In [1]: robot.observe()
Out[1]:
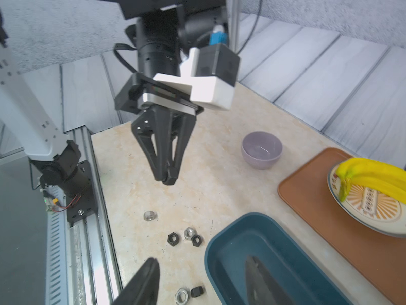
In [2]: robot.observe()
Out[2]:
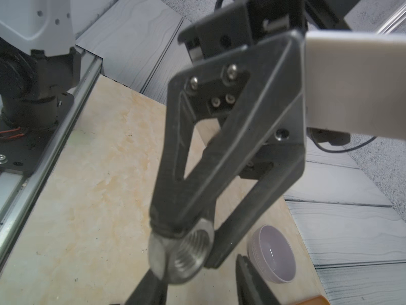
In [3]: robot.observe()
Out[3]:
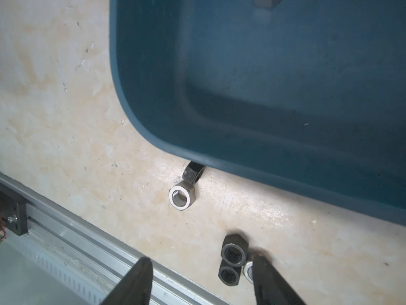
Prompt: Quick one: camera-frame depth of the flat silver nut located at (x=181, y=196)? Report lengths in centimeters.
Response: About 17.7 cm.

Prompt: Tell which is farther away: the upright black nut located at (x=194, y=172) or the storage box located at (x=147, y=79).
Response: The upright black nut.

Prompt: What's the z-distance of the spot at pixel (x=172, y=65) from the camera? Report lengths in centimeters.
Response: About 14.4 cm.

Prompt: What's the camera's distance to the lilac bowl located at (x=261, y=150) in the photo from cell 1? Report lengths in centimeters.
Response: About 51.7 cm.

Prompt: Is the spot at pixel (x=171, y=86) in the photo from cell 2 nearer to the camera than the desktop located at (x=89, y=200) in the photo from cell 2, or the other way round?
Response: The spot at pixel (x=171, y=86) in the photo from cell 2.

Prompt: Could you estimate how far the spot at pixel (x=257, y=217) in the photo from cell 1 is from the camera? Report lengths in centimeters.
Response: About 35.1 cm.

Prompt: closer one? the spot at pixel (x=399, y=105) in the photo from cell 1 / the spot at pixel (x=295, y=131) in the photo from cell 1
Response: The spot at pixel (x=399, y=105) in the photo from cell 1.

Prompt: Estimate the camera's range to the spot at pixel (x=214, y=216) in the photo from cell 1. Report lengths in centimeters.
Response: About 40.9 cm.

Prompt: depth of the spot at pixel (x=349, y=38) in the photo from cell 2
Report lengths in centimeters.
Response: About 7.4 cm.

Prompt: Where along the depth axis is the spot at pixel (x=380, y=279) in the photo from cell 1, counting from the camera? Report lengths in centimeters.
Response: About 30.5 cm.

